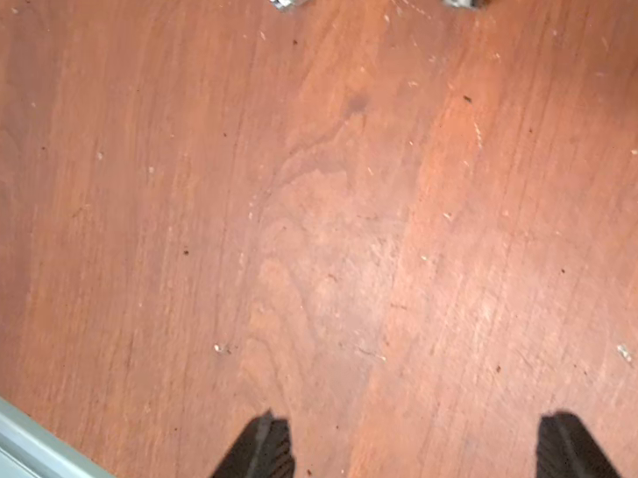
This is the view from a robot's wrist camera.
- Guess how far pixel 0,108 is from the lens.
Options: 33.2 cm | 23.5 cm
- 33.2 cm
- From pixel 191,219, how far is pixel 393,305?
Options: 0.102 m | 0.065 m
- 0.102 m
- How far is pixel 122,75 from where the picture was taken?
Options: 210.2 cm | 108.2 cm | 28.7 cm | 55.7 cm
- 28.7 cm
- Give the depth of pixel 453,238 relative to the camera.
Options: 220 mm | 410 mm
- 220 mm
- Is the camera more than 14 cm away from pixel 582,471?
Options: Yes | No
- No
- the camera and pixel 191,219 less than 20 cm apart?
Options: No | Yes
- No
